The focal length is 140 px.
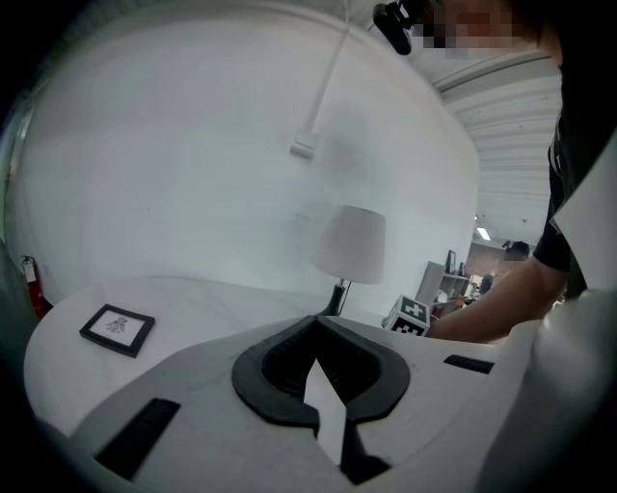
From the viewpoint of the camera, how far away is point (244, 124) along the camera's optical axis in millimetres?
407

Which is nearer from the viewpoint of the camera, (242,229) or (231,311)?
(231,311)

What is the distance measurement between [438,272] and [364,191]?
77.0 cm

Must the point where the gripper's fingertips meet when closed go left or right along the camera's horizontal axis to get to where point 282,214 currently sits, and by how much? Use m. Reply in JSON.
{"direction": "left", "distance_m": 0.114}

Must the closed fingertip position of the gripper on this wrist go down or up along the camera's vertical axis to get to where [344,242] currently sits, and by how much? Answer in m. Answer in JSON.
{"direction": "up", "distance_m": 0.061}

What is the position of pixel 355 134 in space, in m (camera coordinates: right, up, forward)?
(0.189, 0.487, 0.536)

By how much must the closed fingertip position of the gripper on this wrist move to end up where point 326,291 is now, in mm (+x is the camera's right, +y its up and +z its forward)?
(56, -154, 528)

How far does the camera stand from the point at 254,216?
48.9cm

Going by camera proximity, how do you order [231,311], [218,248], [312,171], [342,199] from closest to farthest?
[231,311] → [218,248] → [312,171] → [342,199]

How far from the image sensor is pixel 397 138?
0.605m

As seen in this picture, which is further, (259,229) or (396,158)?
(396,158)

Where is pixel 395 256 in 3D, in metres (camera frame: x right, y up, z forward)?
(0.459, -0.063, 0.738)

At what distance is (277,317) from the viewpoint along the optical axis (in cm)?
41.1

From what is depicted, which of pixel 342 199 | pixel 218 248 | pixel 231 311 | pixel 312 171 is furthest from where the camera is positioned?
pixel 342 199

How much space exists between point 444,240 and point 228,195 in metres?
1.395

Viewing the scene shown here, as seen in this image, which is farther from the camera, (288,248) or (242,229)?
(288,248)

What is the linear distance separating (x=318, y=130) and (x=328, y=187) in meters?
0.237

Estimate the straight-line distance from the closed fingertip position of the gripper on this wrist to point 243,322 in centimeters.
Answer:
34.4

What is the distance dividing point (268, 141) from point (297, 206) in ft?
0.869

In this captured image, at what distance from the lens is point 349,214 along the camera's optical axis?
13.48 inches

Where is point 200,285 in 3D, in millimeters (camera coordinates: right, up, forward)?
(-389, -140, 426)

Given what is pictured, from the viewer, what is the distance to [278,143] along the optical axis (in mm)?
460

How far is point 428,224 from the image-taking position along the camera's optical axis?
2.602ft

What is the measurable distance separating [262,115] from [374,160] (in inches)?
19.96

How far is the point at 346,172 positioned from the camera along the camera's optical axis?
1.837 feet

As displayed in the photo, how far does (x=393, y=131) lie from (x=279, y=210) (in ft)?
2.384

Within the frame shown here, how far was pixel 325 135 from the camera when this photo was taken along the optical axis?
1.645 ft
